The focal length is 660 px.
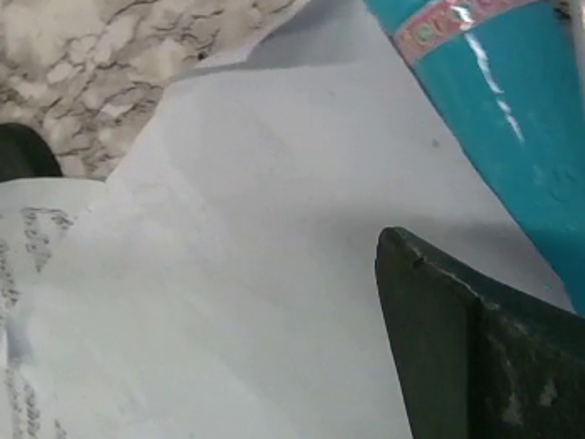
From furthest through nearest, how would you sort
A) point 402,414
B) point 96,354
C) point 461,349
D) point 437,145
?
point 96,354
point 402,414
point 437,145
point 461,349

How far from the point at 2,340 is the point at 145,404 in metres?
0.12

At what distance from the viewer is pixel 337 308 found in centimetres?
23.1

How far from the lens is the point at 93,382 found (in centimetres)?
33.0

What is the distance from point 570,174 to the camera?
15.2cm

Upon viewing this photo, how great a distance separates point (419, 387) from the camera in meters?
0.13

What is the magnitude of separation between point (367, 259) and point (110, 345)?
0.15 metres

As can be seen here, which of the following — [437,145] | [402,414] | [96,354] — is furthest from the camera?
[96,354]

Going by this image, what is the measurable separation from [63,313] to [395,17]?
23.8 cm

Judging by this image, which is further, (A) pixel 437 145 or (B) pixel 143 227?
(B) pixel 143 227

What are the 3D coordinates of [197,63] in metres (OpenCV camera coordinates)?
(-0.038, -0.063, 0.258)

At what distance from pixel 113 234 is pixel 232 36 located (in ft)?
0.35

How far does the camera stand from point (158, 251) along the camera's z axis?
0.28 meters

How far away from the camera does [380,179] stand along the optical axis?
200mm

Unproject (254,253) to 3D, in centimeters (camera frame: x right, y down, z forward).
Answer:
(-1.5, 1.2, 25.2)

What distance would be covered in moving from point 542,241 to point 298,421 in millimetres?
125

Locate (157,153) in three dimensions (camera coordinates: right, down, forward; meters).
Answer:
(-0.056, -0.027, 0.266)

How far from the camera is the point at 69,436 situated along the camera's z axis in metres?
0.36

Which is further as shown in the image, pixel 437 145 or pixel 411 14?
pixel 437 145

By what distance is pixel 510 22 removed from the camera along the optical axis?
0.15m

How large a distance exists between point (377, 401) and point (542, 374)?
0.15m

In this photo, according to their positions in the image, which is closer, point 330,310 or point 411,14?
point 411,14

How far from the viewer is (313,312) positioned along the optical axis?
9.38 inches
